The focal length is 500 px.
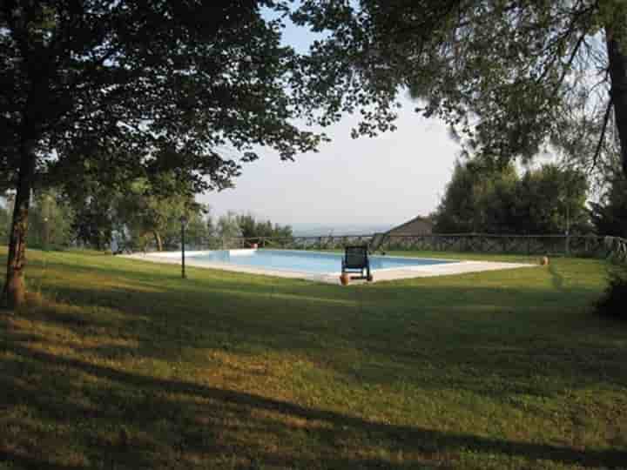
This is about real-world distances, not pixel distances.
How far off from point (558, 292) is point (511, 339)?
15.2 feet

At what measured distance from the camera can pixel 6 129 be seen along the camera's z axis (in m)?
4.73

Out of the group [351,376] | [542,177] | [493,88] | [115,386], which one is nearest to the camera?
[115,386]

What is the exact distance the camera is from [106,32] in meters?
4.70

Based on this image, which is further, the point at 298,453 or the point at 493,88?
the point at 493,88

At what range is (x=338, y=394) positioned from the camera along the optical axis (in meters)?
3.61

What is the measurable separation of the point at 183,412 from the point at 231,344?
1590 mm

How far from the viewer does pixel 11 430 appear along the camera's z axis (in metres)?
2.69

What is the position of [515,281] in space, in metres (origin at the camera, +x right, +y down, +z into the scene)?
(4.53, 1.04, 11.12)

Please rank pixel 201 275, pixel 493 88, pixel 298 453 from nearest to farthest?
pixel 298 453, pixel 493 88, pixel 201 275

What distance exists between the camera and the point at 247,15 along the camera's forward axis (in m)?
4.62

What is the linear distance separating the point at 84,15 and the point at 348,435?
4.41 m

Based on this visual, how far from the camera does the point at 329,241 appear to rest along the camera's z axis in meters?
27.2

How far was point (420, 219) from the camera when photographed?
40.8 metres

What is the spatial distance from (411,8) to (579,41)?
6.10 feet

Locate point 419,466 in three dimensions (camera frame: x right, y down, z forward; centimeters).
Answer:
(56, 122, 262)

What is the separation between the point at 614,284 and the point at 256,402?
18.4ft

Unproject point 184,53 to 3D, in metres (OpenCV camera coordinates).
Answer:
(-1.24, -1.74, 4.76)

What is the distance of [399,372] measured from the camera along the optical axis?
4.21 m

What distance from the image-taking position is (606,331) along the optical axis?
5.75 metres

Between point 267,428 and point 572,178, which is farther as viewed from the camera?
point 572,178

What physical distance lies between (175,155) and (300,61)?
5.40 feet

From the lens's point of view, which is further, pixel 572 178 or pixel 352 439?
pixel 572 178
